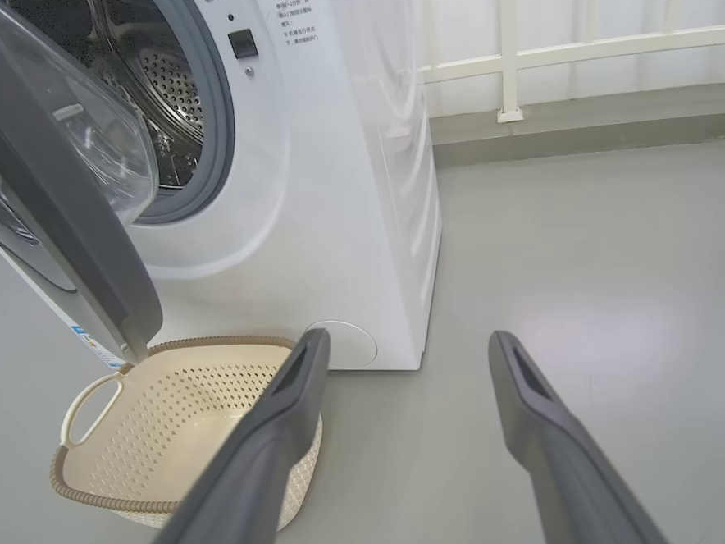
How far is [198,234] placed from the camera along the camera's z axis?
0.508 m

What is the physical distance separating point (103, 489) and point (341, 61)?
53.9 centimetres

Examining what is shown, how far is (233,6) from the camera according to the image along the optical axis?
0.337 m

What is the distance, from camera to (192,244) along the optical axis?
1.707ft

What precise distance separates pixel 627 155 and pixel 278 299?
0.953 meters

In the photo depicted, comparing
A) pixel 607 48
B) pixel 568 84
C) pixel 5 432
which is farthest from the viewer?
pixel 568 84

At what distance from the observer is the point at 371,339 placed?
53.6 centimetres

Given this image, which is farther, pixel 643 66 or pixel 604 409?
pixel 643 66

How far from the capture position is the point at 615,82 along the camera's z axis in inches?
41.11

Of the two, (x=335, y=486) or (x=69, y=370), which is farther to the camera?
(x=69, y=370)

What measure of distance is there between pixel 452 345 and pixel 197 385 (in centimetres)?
37.7

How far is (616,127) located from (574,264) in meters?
0.524

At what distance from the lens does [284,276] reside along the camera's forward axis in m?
0.500

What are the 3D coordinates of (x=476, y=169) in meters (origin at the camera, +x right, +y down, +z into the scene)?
(0.311, -0.279, 1.079)

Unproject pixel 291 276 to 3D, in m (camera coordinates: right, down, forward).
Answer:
(-0.085, 0.005, 0.495)

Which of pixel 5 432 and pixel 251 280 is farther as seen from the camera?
pixel 5 432

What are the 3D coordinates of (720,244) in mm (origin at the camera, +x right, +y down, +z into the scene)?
(612, -47, 632)

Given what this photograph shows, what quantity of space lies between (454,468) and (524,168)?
32.21 inches

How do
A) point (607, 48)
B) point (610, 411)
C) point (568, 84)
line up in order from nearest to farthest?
point (610, 411), point (607, 48), point (568, 84)

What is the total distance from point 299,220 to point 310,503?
1.066 ft

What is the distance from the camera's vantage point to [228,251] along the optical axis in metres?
0.512

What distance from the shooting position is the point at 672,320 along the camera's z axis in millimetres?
537

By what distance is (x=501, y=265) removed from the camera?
733 mm
